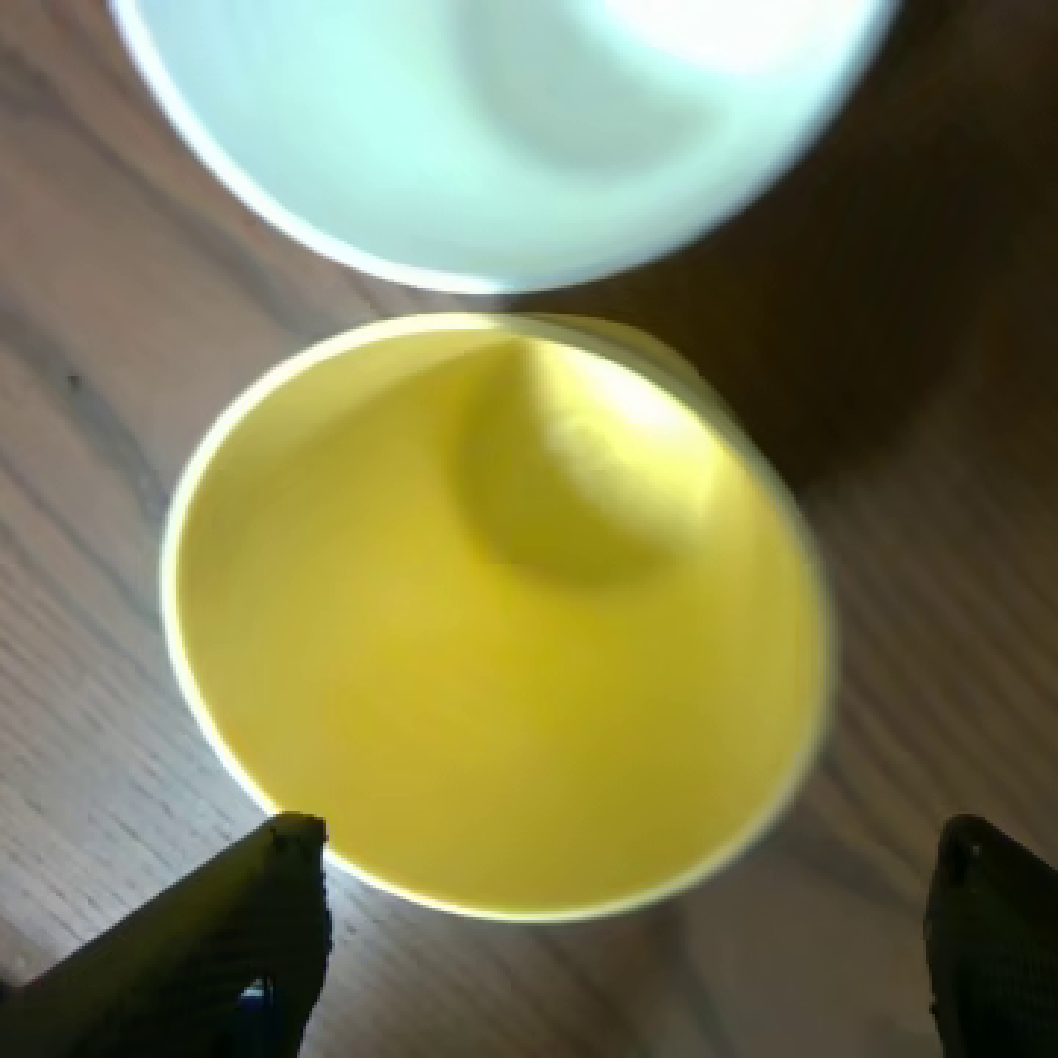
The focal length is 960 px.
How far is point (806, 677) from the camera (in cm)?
11.2
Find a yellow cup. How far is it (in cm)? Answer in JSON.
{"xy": [498, 621], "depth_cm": 17.5}
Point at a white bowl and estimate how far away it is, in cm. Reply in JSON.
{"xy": [380, 107], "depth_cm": 12.7}
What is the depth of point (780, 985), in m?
0.22
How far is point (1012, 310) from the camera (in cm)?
17.0
